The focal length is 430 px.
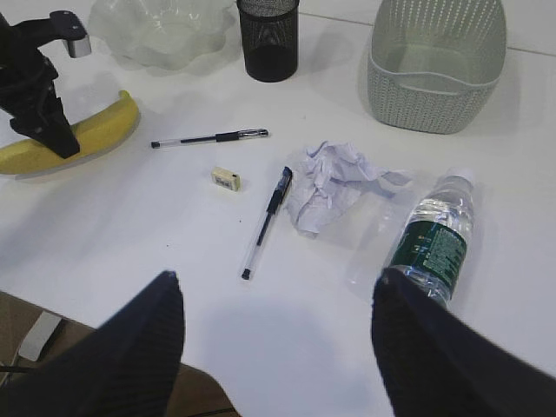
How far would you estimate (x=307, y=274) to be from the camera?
1.443 feet

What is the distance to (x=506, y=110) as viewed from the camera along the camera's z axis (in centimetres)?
56.7

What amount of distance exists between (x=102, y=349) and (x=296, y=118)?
1.695 ft

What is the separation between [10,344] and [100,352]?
1312mm

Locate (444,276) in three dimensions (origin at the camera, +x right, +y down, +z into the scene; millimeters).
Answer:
(143, 74, 373)

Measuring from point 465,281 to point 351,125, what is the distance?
0.791 feet

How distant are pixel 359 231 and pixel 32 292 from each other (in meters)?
0.348

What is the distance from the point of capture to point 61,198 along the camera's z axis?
0.513m

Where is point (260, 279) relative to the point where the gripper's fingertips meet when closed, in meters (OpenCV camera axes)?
(-0.019, 0.065, 0.318)

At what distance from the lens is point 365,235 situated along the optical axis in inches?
18.25

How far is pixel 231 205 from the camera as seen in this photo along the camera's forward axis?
49.5 cm

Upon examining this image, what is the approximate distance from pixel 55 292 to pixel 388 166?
1.298ft

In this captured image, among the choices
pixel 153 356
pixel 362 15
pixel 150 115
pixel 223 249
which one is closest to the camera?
pixel 153 356

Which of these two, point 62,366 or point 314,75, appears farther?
point 314,75

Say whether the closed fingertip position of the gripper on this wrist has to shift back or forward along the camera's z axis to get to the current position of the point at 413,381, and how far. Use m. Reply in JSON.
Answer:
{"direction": "back", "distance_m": 0.030}

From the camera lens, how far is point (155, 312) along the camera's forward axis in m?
0.094

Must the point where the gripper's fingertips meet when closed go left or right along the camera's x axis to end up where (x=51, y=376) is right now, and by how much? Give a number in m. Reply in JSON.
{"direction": "left", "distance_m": 0.036}

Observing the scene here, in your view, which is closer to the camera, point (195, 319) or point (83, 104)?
point (195, 319)

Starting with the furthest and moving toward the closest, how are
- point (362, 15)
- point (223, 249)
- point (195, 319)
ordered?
point (362, 15), point (223, 249), point (195, 319)

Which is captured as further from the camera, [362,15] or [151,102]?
[362,15]

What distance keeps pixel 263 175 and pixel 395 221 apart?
0.539ft

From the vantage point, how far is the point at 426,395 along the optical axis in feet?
0.276

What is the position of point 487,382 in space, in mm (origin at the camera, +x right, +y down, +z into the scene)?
(33, 30, 67)

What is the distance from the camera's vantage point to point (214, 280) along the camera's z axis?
44.1cm

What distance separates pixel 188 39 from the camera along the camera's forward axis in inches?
24.56

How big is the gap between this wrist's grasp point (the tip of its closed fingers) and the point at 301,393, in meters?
0.295

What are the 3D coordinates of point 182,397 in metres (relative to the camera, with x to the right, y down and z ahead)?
(-0.222, 0.473, 0.988)
